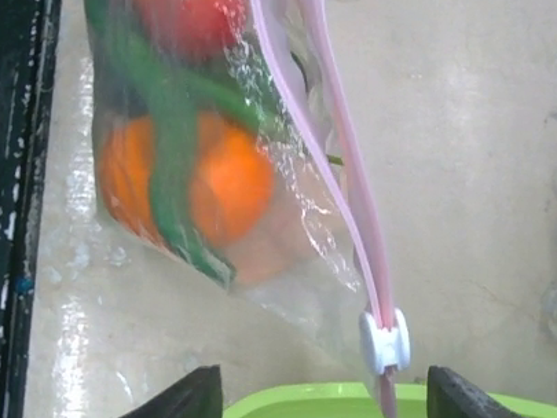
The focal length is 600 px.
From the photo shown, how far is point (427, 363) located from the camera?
0.400 m

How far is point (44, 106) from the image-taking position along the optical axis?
433mm

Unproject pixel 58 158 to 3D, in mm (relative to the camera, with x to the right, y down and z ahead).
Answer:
(-150, -34, 426)

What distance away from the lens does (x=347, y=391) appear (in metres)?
0.320

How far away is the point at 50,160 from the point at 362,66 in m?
0.231

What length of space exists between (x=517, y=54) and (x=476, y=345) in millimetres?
226

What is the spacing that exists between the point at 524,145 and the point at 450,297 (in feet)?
0.427

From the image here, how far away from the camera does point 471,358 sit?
401 millimetres

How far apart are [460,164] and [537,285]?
104 mm

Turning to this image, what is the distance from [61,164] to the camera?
1.396ft

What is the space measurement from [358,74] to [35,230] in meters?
0.251

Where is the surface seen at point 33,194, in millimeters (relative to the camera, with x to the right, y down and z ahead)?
(-164, -9, 420)

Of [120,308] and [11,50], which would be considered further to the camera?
[11,50]

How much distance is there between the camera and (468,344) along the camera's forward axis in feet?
1.322

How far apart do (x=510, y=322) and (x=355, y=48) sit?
230 millimetres

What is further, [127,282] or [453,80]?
[453,80]

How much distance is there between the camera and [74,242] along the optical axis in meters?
0.414

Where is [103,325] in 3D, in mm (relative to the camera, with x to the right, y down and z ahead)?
(-114, 77, 403)

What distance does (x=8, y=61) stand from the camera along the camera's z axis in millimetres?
437

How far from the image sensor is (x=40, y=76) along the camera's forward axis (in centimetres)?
43.7

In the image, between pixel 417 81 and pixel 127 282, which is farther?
pixel 417 81
